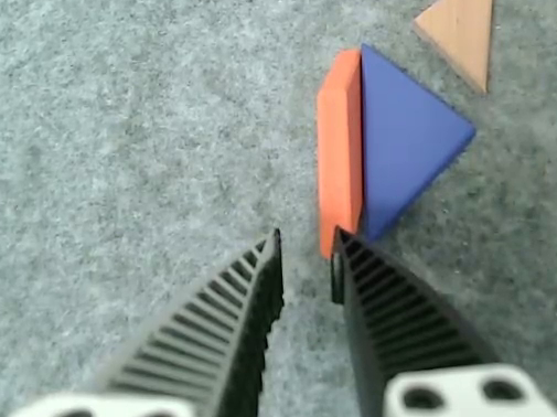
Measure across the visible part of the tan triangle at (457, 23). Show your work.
Real size ≈ 2.3 cm
Opposite edges: (415, 21), (490, 26)
Size in pixels = √((490 − 415)² + (26 − 21)²) = 75 px
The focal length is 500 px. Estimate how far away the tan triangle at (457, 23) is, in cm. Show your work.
Distance = focal length × real size / size in pixels = 500 × 2.3 / 75 = 15.3 cm
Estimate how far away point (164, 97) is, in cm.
17.6
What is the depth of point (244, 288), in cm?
10.3
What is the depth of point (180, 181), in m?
0.170
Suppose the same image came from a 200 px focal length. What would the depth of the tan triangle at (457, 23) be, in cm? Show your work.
Distance = focal length × real size / size in pixels = 200 × 2.3 / 75 = 6.1 cm
